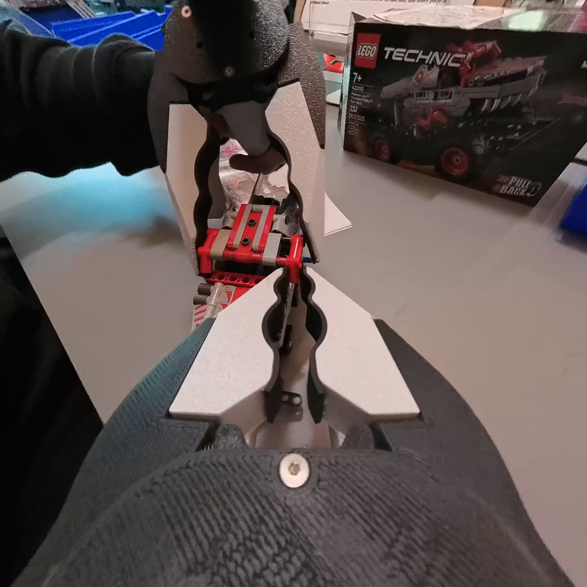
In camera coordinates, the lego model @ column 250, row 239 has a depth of 6.2 in.
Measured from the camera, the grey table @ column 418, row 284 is 9.4 in away.
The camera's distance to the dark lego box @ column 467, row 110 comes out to 10.9 in.
